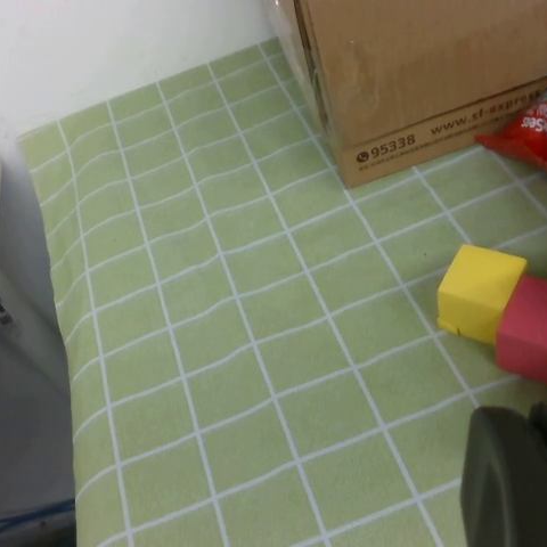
wondering how long the yellow block is
Report lengths in mm. Just the number.
=> 50
depth from camera for the yellow block
Report lengths in mm. Just the number.
=> 361
Find the true width of the yellow block. Report lengths in mm. Just the number.
=> 36
